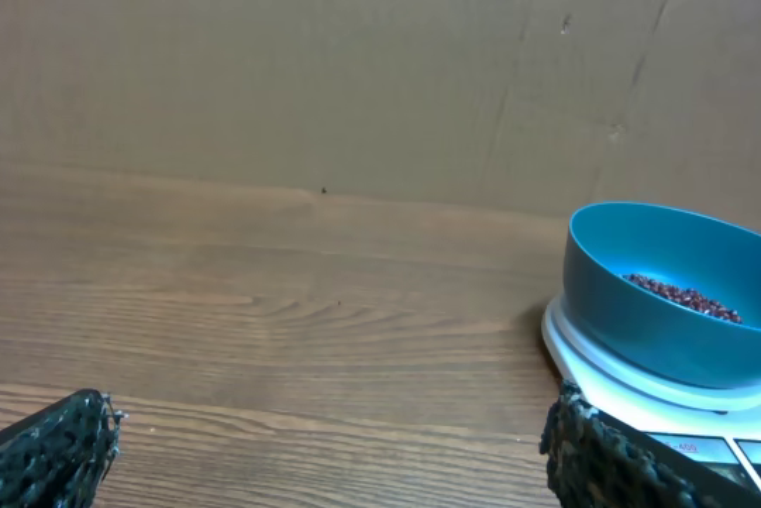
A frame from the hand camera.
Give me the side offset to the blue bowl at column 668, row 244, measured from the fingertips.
282 mm to the right.
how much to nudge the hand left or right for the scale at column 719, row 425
242 mm to the right.
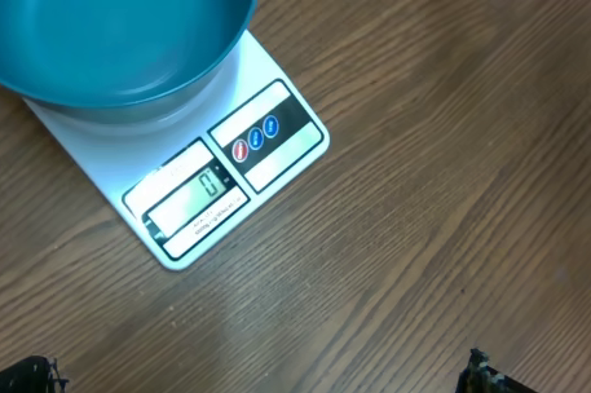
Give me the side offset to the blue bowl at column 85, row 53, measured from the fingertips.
110 mm to the left.
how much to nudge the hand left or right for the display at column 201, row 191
40 mm to the left.
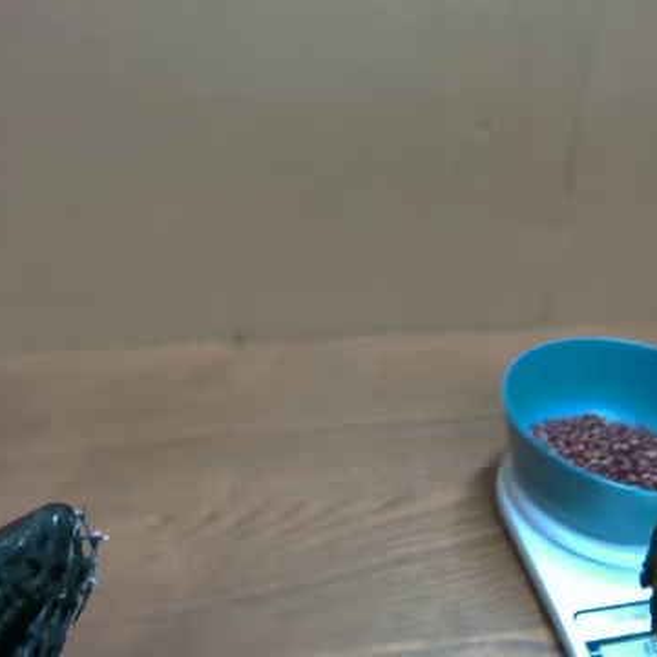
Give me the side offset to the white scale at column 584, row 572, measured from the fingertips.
130 mm to the right.
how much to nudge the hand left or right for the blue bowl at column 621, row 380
192 mm to the right.
